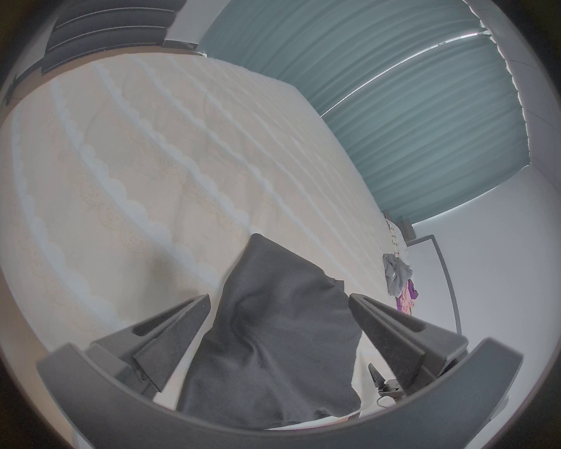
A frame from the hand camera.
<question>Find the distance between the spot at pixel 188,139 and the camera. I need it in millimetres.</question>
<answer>158 mm</answer>
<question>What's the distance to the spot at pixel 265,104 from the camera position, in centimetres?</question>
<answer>36.3 cm</answer>
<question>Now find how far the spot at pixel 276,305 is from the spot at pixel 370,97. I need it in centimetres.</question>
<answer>165.2 cm</answer>
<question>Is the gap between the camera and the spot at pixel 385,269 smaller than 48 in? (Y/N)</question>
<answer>Y</answer>
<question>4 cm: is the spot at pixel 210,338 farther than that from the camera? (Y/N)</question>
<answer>Y</answer>
